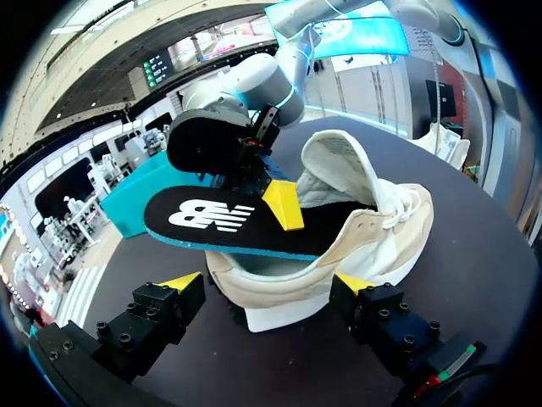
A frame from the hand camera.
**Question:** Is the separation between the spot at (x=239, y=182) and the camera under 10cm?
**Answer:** no

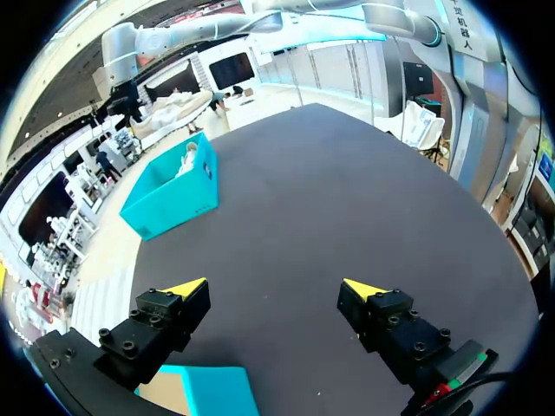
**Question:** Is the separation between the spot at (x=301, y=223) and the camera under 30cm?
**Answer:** no

